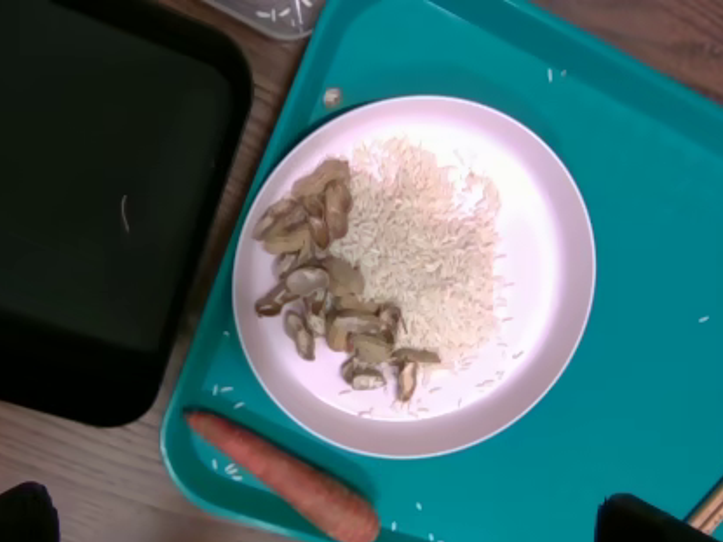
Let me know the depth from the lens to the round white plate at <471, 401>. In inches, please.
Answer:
That's 13 in.
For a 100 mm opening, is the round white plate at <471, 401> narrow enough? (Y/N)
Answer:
N.
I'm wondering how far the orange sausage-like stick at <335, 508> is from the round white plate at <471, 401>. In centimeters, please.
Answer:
roughly 10 cm
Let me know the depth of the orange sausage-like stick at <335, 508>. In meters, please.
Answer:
Depth: 0.31 m.
